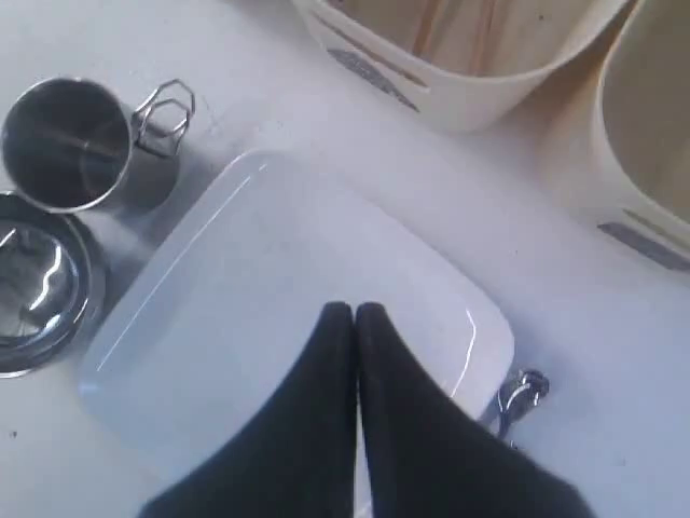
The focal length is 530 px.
The distance from the surface at (73, 364) to the surface at (465, 67) is 34.5 centimeters.
From the lens, the surface at (73, 364) is about 37.9 centimeters away.
The distance from the camera to the surface at (518, 441) comes out to 35.6 centimeters.
